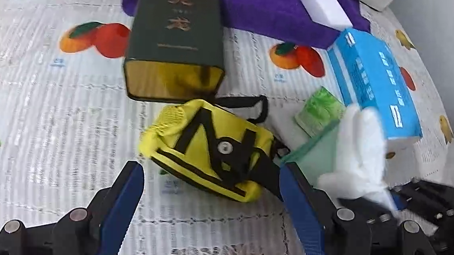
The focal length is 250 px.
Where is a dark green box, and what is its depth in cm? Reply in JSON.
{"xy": [176, 32], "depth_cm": 18.7}
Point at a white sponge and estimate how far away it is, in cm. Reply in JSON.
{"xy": [325, 7], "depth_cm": 31.6}
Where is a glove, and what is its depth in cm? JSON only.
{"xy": [360, 156], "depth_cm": 16.2}
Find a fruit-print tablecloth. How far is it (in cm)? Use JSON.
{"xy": [27, 81], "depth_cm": 20.0}
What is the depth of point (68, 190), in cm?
16.5
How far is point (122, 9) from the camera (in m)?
0.271
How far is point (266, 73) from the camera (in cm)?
27.2
